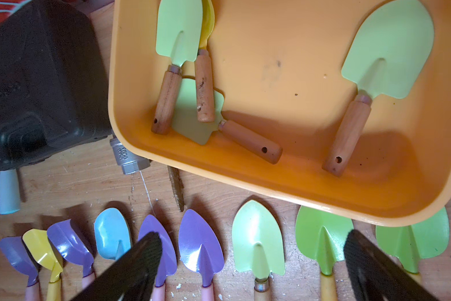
shift to point the jaws at the shovel @ (390,50) = right by 14.8 cm, up by 6.8 cm
gripper translation to the yellow handle @ (329,297) = right by 9.2 cm, down by 18.7 cm, forward by 6.5 cm
horizontal and vertical end effector correction for the shallow yellow-orange plastic storage box @ (291,10) = right by 4.4 cm, up by 10.6 cm
gripper approach offset of the shovel @ (390,50) = 16.5 cm
